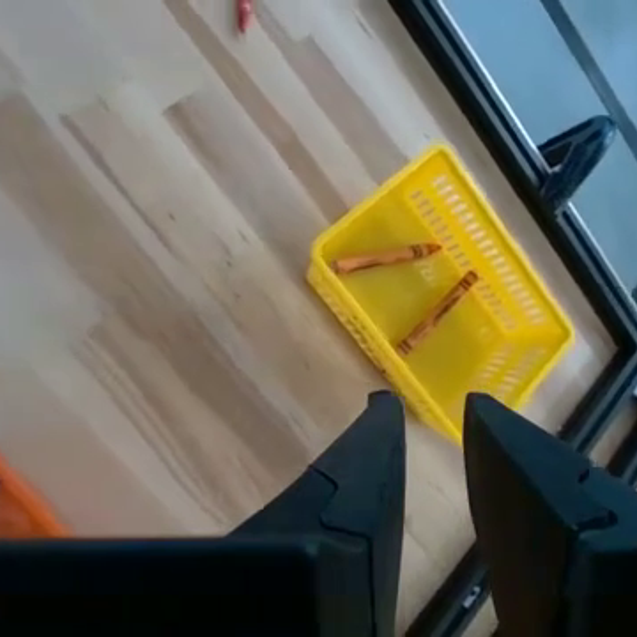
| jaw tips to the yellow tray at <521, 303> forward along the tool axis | 26.3cm |
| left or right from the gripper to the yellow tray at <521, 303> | Right |
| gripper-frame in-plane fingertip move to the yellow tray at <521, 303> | Right by 7.7cm, down by 6.9cm |
